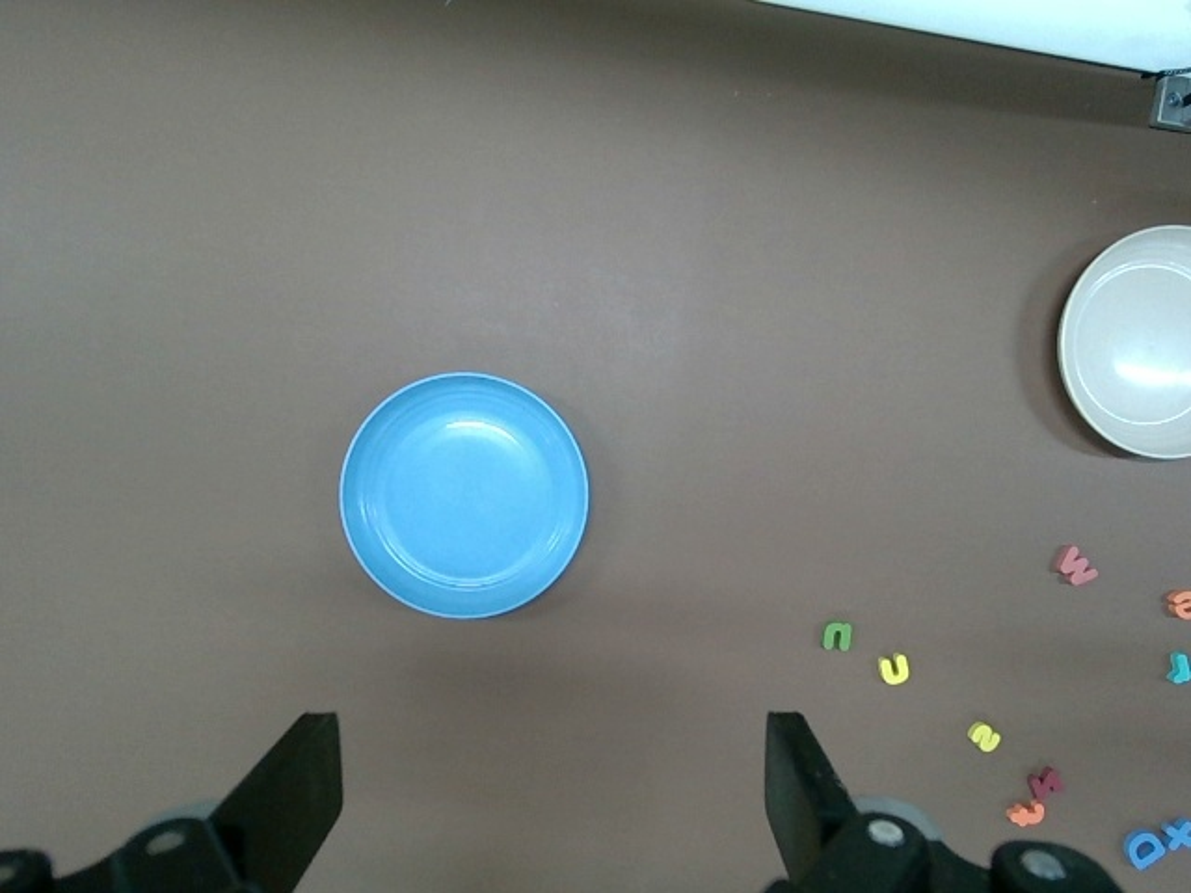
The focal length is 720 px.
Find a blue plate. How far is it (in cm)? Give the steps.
Location: (466, 473)
Edges: (341, 495), (587, 495)
Span in pixels = 587 - 341 = 246 px
Physical span ≈ 19.7 cm
Depth = focal length × physical span / span in pixels = 720 × 19.7 / 246 = 57.7 cm
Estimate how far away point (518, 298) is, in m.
0.596
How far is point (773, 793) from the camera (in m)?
0.142
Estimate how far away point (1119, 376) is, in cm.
62.0
